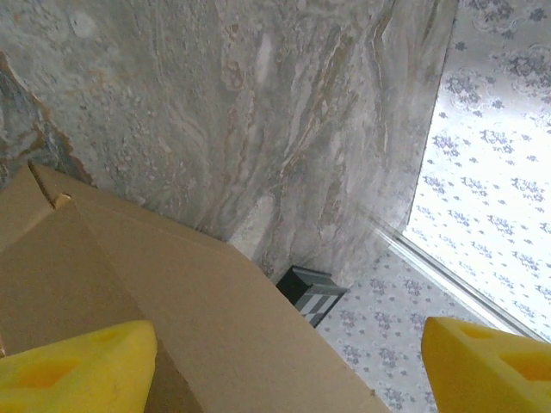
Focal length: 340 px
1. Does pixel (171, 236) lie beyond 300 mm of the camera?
No.
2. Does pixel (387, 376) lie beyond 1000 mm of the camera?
No.
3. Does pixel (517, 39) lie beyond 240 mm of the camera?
Yes.
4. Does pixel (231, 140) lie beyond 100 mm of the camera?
Yes.
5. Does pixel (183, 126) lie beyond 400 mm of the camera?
No.
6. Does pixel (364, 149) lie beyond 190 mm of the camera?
Yes.
